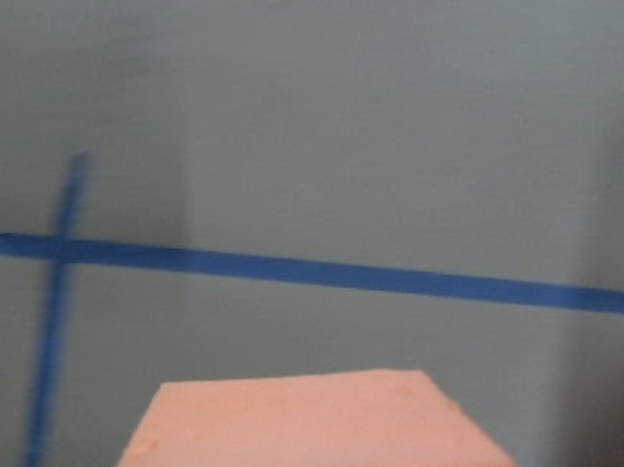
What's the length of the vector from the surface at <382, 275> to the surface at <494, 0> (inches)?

4.9 inches.

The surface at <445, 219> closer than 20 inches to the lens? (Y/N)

Y.

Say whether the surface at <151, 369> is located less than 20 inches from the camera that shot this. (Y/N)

Y.

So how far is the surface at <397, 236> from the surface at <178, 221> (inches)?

3.6 inches.

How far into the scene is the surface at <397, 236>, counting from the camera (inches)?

11.3 inches.

